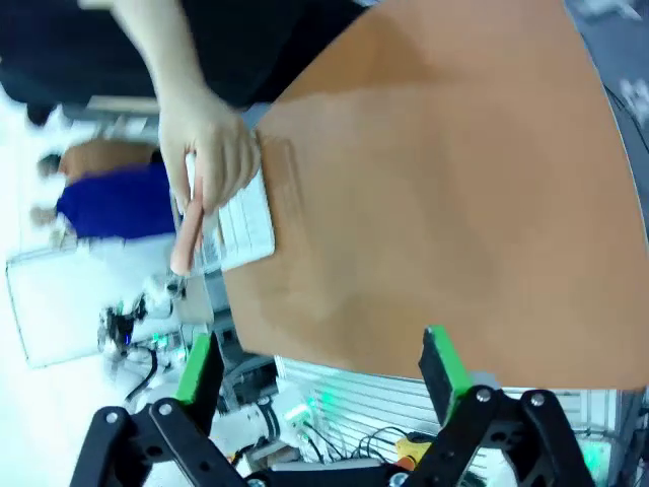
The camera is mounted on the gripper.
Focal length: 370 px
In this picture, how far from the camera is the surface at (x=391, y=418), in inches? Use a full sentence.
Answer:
The distance from the camera to the surface at (x=391, y=418) is 31.4 in.
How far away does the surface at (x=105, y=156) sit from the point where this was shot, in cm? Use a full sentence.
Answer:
Seen from the camera, the surface at (x=105, y=156) lies at a depth of 212.9 cm.
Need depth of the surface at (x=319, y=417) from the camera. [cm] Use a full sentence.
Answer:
Measured from the camera, the surface at (x=319, y=417) is 103.3 cm away.
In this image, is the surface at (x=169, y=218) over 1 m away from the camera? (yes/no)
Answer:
yes
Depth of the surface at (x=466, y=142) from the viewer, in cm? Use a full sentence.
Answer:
From the viewpoint of this photo, the surface at (x=466, y=142) is 43.0 cm away.
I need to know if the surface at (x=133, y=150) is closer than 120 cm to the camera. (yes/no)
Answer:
no
